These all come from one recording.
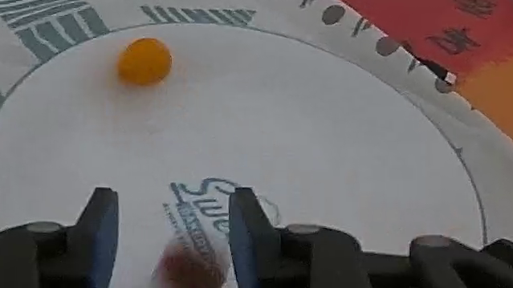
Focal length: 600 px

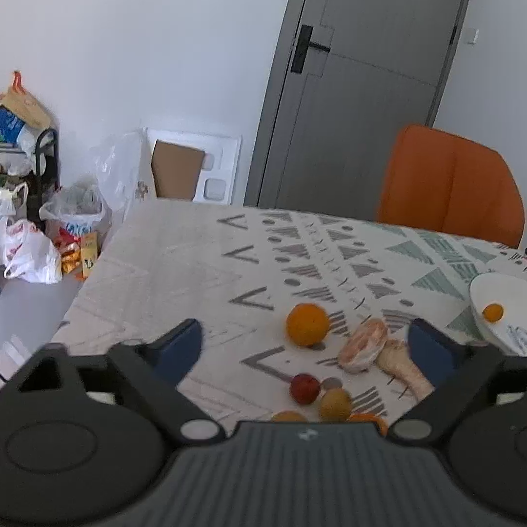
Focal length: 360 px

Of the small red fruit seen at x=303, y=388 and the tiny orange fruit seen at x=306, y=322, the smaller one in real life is the small red fruit.
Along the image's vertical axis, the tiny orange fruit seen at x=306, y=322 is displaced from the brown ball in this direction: up.
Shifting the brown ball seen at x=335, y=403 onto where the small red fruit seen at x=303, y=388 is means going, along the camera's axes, 0.9 inches to the left, 0.3 inches up and 0.5 inches forward.
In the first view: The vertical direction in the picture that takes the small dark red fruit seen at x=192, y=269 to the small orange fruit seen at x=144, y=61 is up.
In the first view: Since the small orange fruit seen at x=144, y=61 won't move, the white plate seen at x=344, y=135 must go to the left in the image to meet it.
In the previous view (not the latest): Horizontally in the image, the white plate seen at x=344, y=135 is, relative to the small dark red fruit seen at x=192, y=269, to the right.
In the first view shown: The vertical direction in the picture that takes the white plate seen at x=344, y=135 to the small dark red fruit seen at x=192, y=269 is down.
